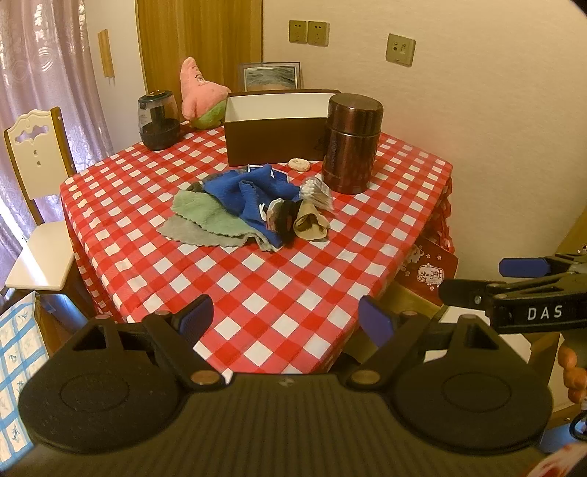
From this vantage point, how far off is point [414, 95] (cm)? 67.5
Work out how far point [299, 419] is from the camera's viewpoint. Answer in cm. 4.6
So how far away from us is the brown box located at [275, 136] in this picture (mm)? 600
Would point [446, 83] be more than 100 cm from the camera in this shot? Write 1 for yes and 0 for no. 0
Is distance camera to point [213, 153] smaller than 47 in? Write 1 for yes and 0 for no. 1
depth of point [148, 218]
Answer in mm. 504
